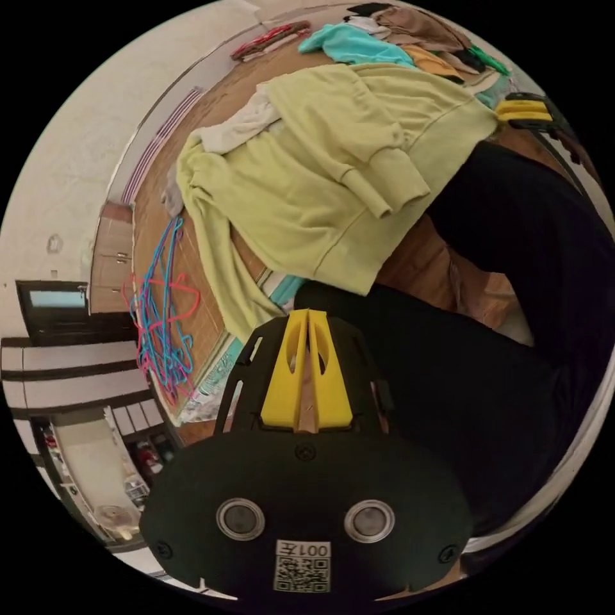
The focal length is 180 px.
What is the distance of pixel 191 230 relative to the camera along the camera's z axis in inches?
14.24

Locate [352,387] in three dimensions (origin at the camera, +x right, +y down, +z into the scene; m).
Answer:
(0.018, 0.032, 0.073)

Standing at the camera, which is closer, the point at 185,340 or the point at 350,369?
the point at 350,369

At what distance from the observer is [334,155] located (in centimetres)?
16.8

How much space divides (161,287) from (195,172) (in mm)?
354

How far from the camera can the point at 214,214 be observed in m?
0.288

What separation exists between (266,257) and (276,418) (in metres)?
0.189

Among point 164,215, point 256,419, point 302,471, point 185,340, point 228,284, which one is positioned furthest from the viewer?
point 164,215

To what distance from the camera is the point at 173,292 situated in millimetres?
396

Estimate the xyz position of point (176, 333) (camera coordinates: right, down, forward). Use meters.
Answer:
(-0.340, 0.053, 0.383)

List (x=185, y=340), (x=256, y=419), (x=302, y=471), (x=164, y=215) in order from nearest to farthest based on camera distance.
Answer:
(x=302, y=471) < (x=256, y=419) < (x=185, y=340) < (x=164, y=215)

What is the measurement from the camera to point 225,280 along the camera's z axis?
0.261m

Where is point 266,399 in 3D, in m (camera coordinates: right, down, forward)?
(-0.018, 0.036, 0.068)

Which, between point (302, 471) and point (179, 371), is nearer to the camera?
point (302, 471)

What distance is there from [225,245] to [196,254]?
144mm

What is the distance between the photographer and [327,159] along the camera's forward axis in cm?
16.6

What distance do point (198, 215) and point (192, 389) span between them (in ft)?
1.273

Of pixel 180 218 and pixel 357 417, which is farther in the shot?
pixel 180 218

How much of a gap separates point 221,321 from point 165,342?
0.685ft

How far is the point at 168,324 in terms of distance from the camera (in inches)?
14.66

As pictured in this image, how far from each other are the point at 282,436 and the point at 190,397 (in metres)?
0.470

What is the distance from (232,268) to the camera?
0.256 metres

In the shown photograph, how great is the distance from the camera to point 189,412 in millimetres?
412
